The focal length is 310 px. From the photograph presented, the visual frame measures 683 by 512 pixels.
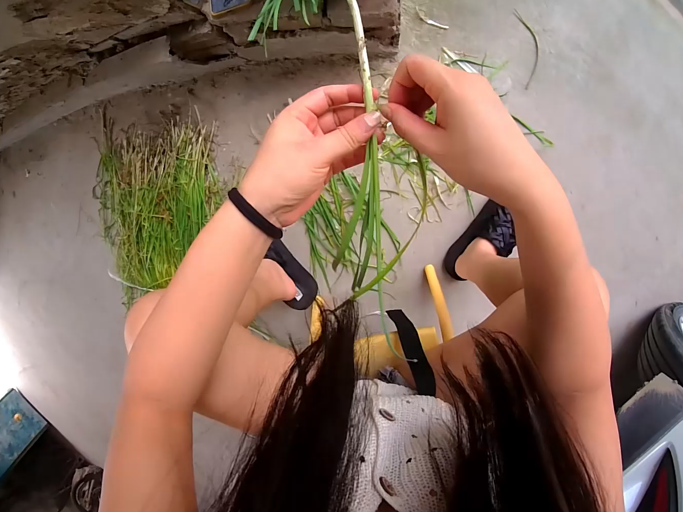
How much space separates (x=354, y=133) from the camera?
8.49 inches

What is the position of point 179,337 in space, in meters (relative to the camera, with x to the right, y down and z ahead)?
(-0.126, 0.063, 0.215)

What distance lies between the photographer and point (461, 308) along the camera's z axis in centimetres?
80.3

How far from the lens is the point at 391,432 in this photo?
242mm

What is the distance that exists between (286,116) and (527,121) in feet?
2.052

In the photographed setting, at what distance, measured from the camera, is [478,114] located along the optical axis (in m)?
0.156

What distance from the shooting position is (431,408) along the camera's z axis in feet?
1.013

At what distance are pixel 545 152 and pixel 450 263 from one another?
36.6 cm

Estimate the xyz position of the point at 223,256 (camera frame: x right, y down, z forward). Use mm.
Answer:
(-85, 0, 215)

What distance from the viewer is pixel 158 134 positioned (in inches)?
26.75

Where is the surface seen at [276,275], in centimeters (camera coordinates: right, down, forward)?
(-13.6, 4.1, 64.3)

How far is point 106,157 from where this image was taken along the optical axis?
2.400 feet

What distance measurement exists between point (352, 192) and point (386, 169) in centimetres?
9.1

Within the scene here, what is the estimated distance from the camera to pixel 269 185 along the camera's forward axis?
20.7 centimetres

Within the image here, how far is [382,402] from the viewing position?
28.4 centimetres
